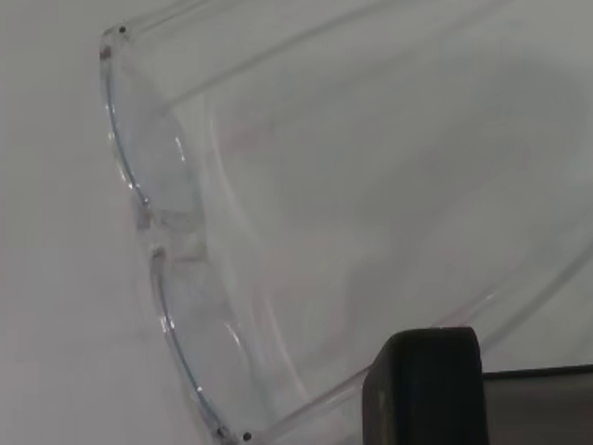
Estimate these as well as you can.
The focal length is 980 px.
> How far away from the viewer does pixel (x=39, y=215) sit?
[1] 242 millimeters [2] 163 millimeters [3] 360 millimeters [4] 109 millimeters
[3]
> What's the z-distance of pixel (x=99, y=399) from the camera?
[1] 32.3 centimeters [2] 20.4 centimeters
[1]
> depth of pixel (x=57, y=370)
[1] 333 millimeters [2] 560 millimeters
[1]
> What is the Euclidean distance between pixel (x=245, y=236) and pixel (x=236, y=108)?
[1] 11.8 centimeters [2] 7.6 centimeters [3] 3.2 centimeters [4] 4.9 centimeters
[4]
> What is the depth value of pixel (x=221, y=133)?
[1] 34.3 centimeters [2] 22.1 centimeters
[1]
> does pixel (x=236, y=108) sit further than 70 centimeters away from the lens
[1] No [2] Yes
[1]
